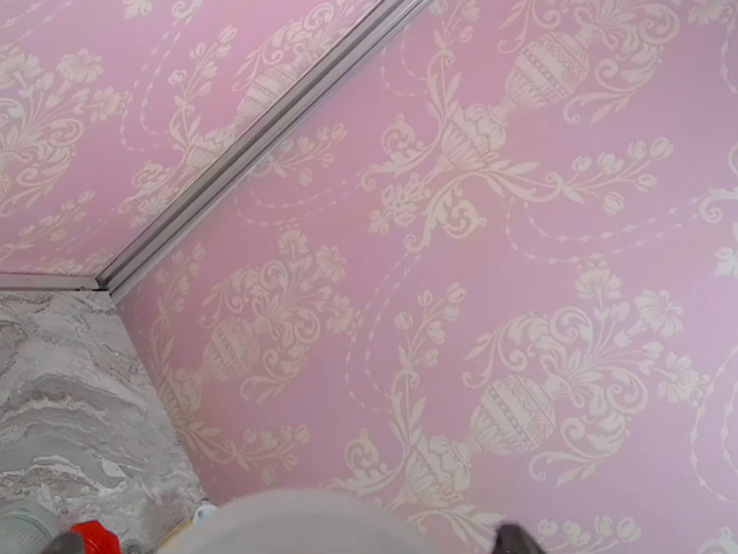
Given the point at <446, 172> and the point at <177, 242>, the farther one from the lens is the point at <177, 242>.
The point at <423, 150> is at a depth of 0.823 meters.
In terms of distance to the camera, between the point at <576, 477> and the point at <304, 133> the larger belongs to the point at <304, 133>.
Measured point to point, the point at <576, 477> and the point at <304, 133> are 0.529 meters apart.
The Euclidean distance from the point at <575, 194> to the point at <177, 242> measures 0.570 meters.
